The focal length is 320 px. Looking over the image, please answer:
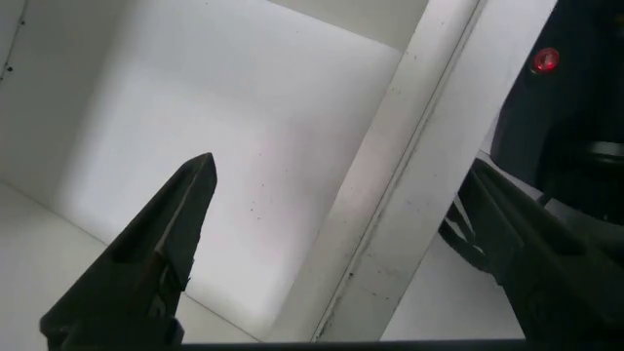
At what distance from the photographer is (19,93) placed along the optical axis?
1.126ft

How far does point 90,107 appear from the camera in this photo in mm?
329

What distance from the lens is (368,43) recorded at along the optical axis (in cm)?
26.6

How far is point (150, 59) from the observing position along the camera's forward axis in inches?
12.32

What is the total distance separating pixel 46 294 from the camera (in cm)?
24.0

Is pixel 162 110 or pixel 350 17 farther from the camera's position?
pixel 162 110

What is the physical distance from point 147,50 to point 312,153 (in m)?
0.195

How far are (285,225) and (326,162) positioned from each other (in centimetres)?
6.8

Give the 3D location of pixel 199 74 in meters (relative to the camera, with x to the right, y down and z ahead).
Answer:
(-0.102, -0.099, 0.302)

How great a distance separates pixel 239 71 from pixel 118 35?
0.452 ft

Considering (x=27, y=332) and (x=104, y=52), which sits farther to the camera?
(x=104, y=52)

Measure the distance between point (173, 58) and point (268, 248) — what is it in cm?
20.3

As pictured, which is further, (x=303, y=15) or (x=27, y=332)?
(x=303, y=15)

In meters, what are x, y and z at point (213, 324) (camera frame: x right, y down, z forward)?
(-0.085, 0.131, 0.288)

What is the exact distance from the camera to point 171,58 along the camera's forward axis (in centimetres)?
30.8

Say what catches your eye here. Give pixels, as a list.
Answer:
- dark housing (575, 107)

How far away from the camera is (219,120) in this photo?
299 mm

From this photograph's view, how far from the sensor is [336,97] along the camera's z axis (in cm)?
27.3
